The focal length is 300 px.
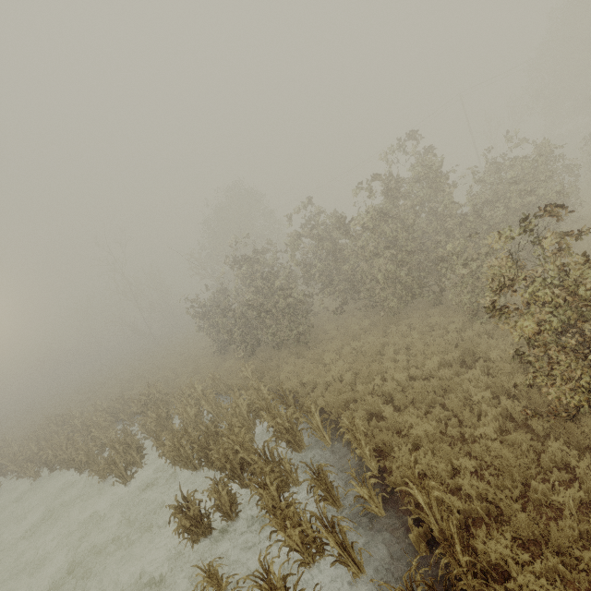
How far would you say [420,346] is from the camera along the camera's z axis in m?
10.6

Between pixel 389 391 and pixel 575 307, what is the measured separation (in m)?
5.77

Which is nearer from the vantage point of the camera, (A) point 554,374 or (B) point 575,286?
(B) point 575,286

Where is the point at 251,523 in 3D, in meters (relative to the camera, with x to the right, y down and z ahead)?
(-1.18, 6.14, 7.96)

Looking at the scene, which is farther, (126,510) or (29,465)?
(29,465)

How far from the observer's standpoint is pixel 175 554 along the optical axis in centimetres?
830

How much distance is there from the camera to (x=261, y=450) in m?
7.93

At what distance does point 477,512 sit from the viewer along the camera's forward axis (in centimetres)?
550

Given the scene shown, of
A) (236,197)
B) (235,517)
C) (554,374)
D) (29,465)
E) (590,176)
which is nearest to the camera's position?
(554,374)

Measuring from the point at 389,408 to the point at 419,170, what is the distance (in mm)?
9555

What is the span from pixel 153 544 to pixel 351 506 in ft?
21.6

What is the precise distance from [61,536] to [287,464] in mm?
10737

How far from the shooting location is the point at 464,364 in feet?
31.7

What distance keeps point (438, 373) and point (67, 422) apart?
77.9ft

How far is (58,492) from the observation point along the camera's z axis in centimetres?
1471

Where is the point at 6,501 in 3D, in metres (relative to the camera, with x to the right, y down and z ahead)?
(-16.06, 11.45, 16.39)

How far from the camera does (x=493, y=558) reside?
14.6 ft

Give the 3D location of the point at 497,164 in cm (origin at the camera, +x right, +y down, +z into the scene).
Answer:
(966, -626, 1415)

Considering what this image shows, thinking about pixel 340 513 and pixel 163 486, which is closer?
pixel 340 513

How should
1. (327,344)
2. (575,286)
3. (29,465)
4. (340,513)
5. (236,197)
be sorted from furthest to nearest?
(236,197)
(29,465)
(327,344)
(340,513)
(575,286)

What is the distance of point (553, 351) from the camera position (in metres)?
5.40

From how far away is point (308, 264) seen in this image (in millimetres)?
16969
